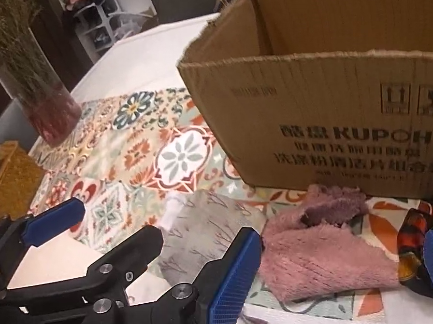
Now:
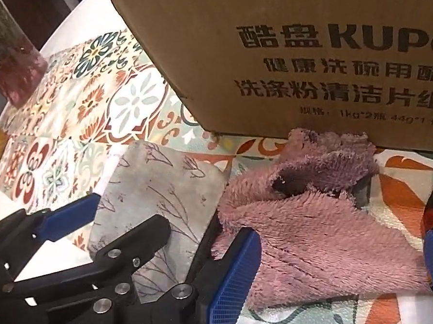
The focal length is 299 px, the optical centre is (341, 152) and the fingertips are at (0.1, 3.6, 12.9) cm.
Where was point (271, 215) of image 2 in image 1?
[299, 238]
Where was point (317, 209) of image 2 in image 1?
[327, 234]
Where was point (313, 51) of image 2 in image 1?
[324, 140]
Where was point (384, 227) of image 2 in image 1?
[371, 246]
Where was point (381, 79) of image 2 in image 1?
[365, 155]
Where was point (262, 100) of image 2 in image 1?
[291, 165]
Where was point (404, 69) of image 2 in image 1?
[377, 149]
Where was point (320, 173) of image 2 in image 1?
[329, 212]
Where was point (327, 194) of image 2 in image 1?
[334, 225]
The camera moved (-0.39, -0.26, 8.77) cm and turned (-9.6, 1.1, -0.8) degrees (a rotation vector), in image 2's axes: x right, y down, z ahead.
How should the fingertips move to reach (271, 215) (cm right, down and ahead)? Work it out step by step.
Match in image 1: (299, 238)
Lens distortion: too large to triangulate
Depth ~ 13.4 cm
Right of the camera ~ -3.3 cm
Down from the camera ~ 2.9 cm
Offset = (right, down, depth) - fingertips = (-3.3, 2.9, 13.4) - (0.1, 3.6, 12.9) = (-3.4, -0.7, 0.5) cm
Between the fingers? maybe
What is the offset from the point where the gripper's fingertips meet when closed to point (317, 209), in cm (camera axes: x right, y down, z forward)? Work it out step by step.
Match in image 1: (327, 234)
Lens distortion: small
Without the rotation = (327, 234) rotated by (9.6, -1.1, 0.8) degrees = (321, 182)
Disparity in y = 182 - 209 = -27 px
Pixels from centre = 182 - 152 = 30 px
Depth = (focal length * move down - pixels from centre * move ahead) / disparity = (299 * (-0.26) - 30 * 8.77) / (-27) = (-77.74 - 263.1) / (-27) = -340.84 / (-27) = 12.6 cm
Right of the camera = (x - centre x) * depth / focal length = (317 - 341) * 12.6 / 299 = -1.0 cm
Down from the camera = (y - centre y) * depth / focal length = (209 - 152) * 12.6 / 299 = 2.4 cm
Offset = (right, down, depth) - fingertips = (-1.0, 2.4, 12.6) - (0.1, 3.6, 12.9) = (-1.1, -1.2, -0.3) cm
Between the fingers? maybe
